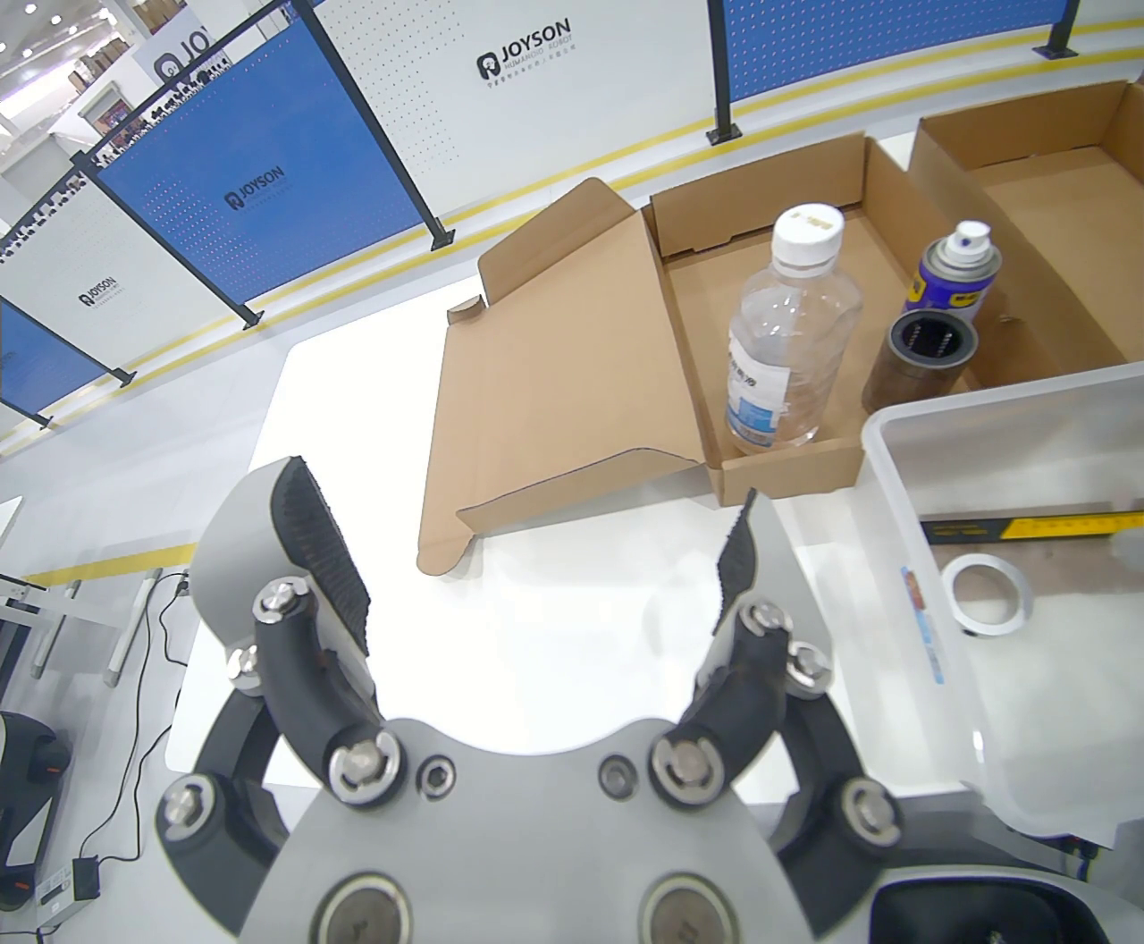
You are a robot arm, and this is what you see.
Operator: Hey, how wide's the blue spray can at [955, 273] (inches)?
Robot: 1.7 inches
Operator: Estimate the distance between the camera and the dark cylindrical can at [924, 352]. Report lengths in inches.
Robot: 10.8 inches
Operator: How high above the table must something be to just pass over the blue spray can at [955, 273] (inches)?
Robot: 4.5 inches
